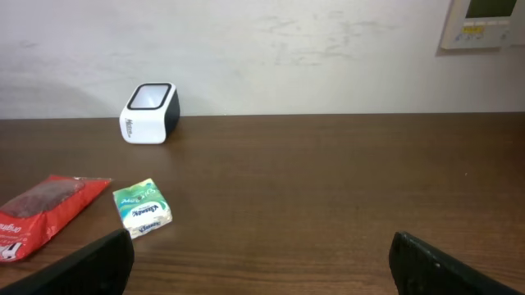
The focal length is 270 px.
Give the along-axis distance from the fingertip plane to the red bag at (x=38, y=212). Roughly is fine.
Roughly 18 cm.
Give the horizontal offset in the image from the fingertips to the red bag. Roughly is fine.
Left 26 cm.
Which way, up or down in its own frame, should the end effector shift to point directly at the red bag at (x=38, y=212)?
Down.
